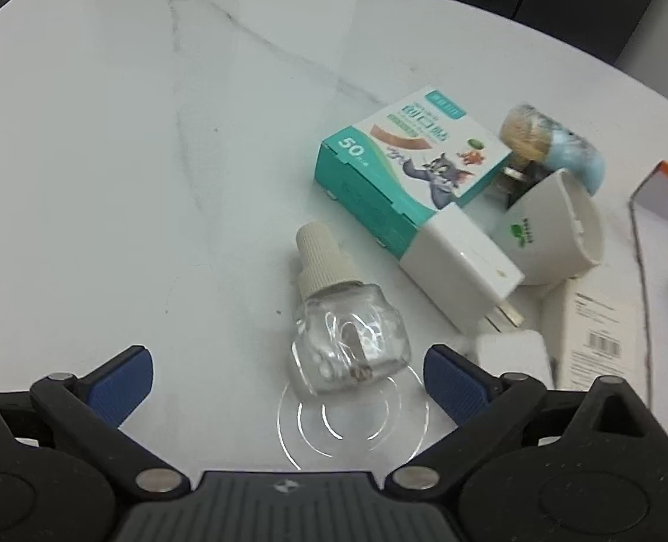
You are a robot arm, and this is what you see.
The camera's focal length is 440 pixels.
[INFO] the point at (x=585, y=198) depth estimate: 8.2 inches
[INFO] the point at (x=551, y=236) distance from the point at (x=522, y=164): 2.8 inches
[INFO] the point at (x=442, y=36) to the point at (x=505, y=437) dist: 15.0 inches
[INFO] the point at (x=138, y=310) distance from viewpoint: 7.5 inches
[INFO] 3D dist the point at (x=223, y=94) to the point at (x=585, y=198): 9.1 inches
